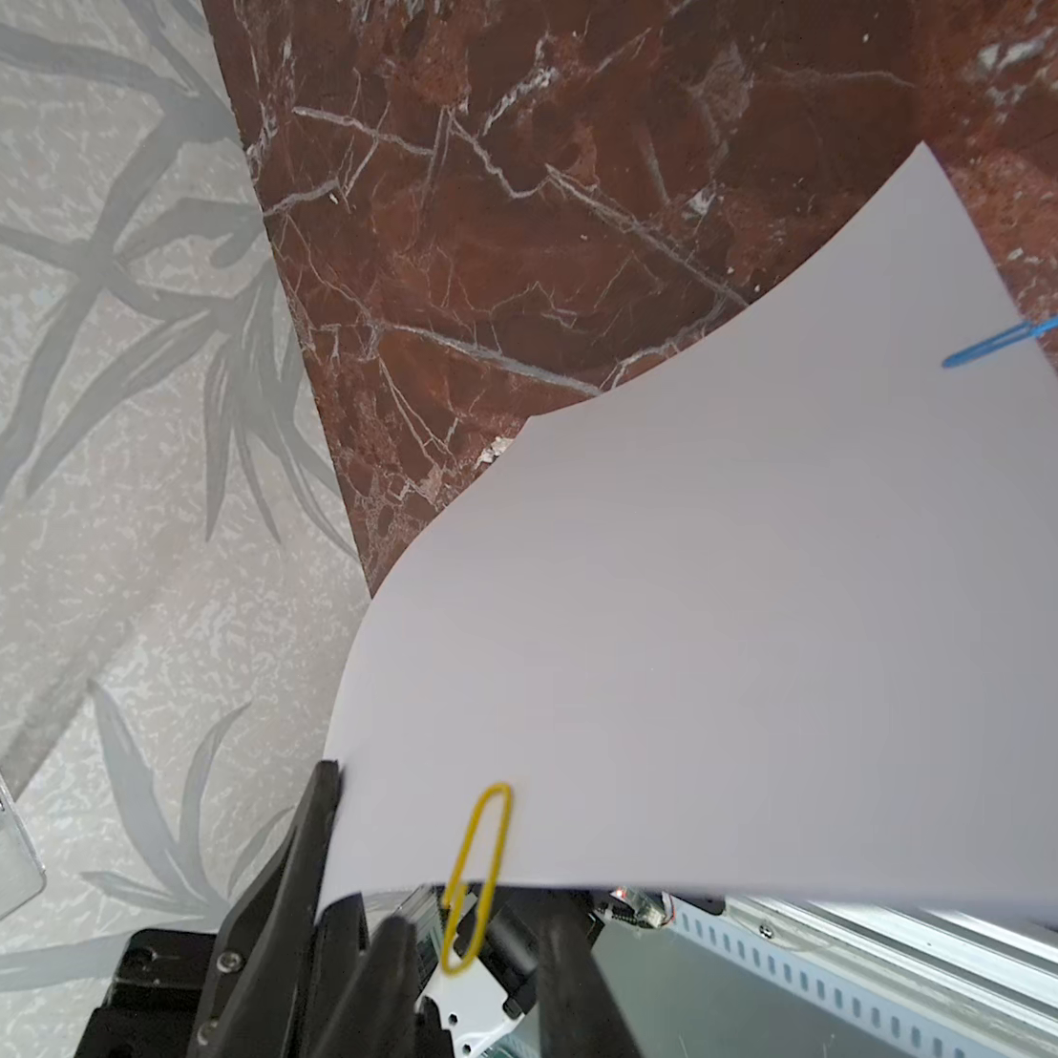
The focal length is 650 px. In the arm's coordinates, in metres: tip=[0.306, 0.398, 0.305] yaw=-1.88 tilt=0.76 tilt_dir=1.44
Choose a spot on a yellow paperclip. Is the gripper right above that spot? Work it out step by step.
Yellow paperclip: pixel (503, 790)
Going straight down, the gripper lands at: (948, 407)
Offset right in the picture: about -0.017 m
Offset up in the picture: about -0.005 m
Picture right, in the arm's axes = (cos(yaw), sin(yaw)) = (cos(-1.88), sin(-1.88)) = (-0.304, -0.953)
Picture up, in the arm's axes = (-sin(yaw), cos(yaw)) = (0.953, -0.304)
Move = offset right * picture right + offset up * picture up = -0.017 * (-0.304, -0.953) + (-0.005) * (0.953, -0.304) = (0.000, 0.018) m
Target = tip + move = (0.306, 0.398) + (0.000, 0.018) = (0.306, 0.416) m
Distance to move = sqrt(0.000^2 + 0.018^2) = 0.018 m
Lined up (within 0.02 m)? 0.018 < 0.02, so yes
